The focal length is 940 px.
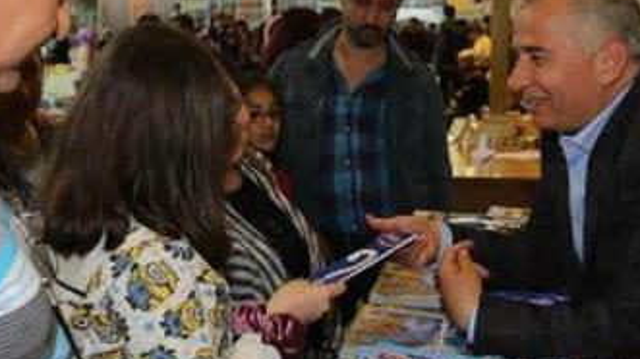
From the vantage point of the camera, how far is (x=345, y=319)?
10.7 feet

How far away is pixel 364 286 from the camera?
3304 millimetres

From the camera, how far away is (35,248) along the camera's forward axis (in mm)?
1625

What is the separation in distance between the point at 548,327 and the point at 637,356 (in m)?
0.17

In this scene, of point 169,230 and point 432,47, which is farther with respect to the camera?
point 432,47

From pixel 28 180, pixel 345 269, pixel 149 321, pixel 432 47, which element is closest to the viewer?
pixel 149 321

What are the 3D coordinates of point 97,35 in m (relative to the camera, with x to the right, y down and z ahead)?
(-2.85, -1.85, 11.97)

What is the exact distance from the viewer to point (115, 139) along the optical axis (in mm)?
1639

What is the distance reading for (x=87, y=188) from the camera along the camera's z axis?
5.27 ft

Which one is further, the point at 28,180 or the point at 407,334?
the point at 28,180

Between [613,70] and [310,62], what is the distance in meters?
1.83

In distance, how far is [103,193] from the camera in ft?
5.22

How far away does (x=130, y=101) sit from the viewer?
1.65 meters

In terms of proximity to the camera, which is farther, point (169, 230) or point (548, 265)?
point (548, 265)

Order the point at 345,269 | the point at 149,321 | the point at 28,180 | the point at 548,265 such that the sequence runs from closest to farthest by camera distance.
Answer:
the point at 149,321 → the point at 345,269 → the point at 548,265 → the point at 28,180

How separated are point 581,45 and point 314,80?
1743 mm

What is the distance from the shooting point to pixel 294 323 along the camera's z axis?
175cm

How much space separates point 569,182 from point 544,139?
0.66 ft

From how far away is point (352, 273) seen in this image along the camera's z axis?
182cm

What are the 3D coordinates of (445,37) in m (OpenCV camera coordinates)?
(1.58, -1.79, 11.79)

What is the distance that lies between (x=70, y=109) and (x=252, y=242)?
0.49m

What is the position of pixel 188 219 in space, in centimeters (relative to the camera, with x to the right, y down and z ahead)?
(-23, 7, 161)

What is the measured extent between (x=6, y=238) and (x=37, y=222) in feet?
2.89
